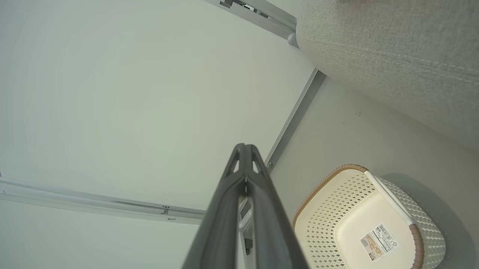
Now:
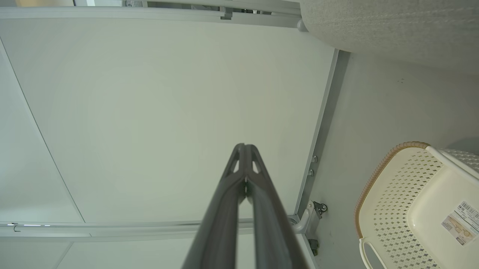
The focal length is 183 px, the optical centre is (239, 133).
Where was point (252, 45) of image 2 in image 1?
[242, 41]
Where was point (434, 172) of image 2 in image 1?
[365, 195]
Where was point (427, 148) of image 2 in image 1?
[366, 172]
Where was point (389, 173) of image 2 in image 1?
[330, 188]
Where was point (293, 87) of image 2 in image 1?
[269, 93]
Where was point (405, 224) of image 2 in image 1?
[332, 236]
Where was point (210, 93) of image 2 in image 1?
[188, 74]
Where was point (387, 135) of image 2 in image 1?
[336, 157]
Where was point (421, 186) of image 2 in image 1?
[352, 206]
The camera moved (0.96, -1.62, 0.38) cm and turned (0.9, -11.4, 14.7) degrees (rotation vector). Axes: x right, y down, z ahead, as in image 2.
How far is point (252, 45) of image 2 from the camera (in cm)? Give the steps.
In image 1: (242, 41)
Lens distortion: small
Corrected for the turn = (242, 41) rotated by (-0.9, 11.4, -14.7) degrees = (255, 41)
Parallax in y = 41 - 45 = -4 px, too small to triangulate
Depth ≈ 62.1 cm
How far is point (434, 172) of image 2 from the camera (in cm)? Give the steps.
In image 1: (365, 195)
Lens distortion: too large to triangulate
Depth ≈ 36.0 cm
